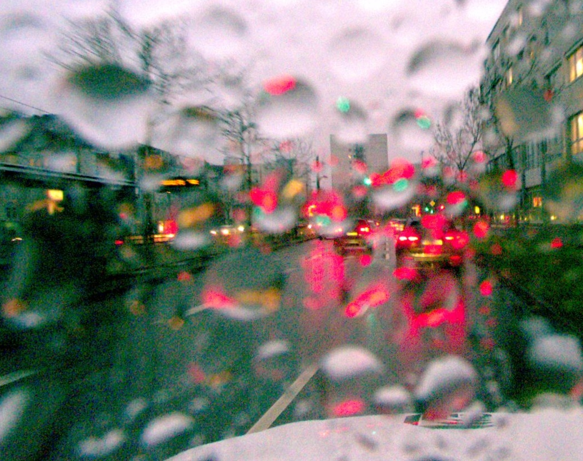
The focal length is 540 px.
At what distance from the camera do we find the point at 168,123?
19.0 m

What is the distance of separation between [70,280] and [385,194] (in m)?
6.99

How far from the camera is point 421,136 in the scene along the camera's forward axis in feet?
96.3

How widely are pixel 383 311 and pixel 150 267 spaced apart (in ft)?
24.0

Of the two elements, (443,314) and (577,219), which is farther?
(577,219)

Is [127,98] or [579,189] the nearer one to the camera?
[127,98]

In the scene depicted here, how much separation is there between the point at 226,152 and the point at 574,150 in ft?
64.5

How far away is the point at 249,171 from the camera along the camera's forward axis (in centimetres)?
3142

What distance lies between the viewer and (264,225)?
3826cm

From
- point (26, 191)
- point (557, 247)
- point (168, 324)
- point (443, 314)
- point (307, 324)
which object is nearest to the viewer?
point (307, 324)

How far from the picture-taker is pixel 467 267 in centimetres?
1271

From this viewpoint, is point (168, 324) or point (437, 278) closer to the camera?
point (168, 324)

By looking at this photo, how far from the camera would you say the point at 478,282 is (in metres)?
12.5

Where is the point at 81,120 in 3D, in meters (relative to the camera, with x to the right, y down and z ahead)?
(-5.70, -3.16, 17.69)

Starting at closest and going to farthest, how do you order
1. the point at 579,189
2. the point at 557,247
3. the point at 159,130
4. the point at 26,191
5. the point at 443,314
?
the point at 26,191, the point at 443,314, the point at 557,247, the point at 159,130, the point at 579,189

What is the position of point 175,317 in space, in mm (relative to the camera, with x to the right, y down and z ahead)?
(-1699, 1368, 9554)

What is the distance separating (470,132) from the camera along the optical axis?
30.1 metres

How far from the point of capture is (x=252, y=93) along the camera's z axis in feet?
63.7

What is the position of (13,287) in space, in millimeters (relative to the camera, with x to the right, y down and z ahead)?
(-4805, 1001, 11704)

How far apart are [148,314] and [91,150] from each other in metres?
85.5

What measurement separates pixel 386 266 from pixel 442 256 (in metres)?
1.41

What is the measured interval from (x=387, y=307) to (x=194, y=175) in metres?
11.9

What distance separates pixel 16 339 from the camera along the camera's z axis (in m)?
8.38
